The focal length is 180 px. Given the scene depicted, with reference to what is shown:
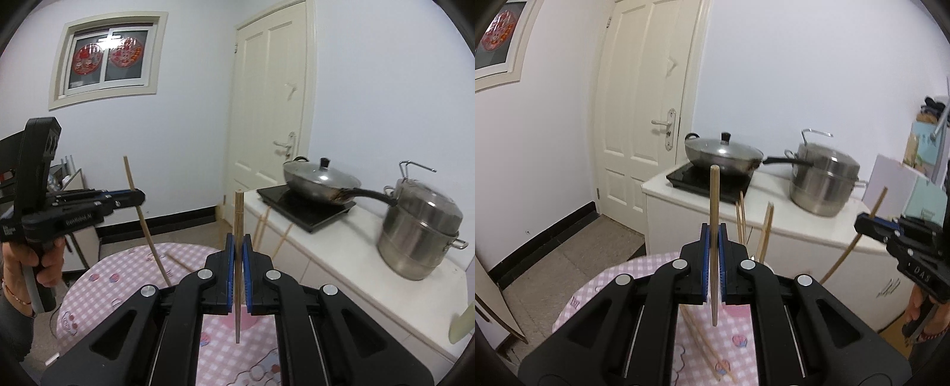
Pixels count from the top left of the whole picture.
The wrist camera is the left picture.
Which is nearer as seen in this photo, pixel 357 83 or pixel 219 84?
pixel 357 83

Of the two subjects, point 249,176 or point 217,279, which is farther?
point 249,176

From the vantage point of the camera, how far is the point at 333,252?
44.2cm

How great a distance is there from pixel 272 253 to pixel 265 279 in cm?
53.3

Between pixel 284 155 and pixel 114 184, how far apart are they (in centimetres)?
144.4

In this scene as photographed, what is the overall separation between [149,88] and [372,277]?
1795 millimetres

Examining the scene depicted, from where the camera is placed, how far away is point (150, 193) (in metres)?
1.611

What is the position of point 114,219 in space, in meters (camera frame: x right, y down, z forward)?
(-1.202, 0.248, 1.490)

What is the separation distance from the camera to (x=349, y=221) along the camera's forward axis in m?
0.602

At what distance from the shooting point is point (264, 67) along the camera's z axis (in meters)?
1.111

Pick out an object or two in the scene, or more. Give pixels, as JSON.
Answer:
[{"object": "window", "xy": [107, 60]}]

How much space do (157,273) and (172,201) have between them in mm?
1419

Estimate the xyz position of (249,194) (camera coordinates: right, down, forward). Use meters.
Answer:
(0.050, 0.002, 0.770)

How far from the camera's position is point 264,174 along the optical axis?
1.343 metres

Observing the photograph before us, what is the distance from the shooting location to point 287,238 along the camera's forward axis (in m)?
0.520

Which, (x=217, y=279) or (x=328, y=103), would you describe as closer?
(x=217, y=279)

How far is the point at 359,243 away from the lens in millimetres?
478

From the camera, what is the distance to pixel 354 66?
0.585m
